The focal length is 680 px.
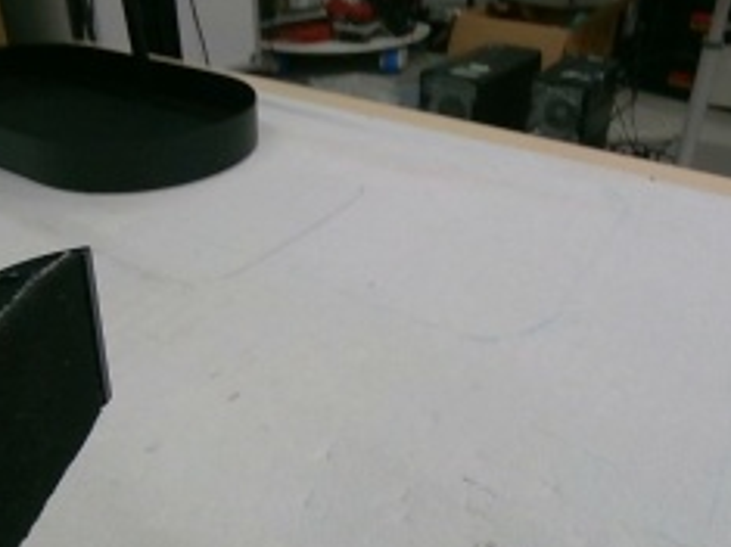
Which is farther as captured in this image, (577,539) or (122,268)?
(122,268)

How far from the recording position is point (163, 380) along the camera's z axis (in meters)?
0.246

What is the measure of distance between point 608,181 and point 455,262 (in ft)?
0.449

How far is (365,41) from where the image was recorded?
2858 mm

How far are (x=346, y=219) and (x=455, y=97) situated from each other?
4.541 feet

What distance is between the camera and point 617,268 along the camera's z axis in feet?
1.030

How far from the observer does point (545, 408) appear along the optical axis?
0.235m

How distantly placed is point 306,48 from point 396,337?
2729 mm

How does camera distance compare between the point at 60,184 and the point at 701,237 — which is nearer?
the point at 701,237

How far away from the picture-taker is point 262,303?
0.289m

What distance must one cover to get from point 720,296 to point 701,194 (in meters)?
0.112

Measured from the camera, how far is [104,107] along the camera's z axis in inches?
20.01

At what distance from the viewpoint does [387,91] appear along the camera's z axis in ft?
8.777

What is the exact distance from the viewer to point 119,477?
208 mm

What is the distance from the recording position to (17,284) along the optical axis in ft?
0.242

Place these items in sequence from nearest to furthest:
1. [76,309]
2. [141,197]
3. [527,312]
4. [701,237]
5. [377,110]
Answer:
[76,309], [527,312], [701,237], [141,197], [377,110]

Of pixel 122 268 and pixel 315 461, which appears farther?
pixel 122 268

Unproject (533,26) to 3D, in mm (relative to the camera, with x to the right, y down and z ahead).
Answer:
(605, -893, 2410)

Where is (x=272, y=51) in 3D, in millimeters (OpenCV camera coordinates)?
(-407, -972, 2904)

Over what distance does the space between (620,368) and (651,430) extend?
0.105ft

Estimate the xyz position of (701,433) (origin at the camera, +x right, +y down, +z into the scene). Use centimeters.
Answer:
(11.0, 5.2, 22.6)

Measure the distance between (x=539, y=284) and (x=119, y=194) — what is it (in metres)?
0.236

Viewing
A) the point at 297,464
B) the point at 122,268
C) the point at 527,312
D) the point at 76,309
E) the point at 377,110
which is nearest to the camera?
the point at 76,309
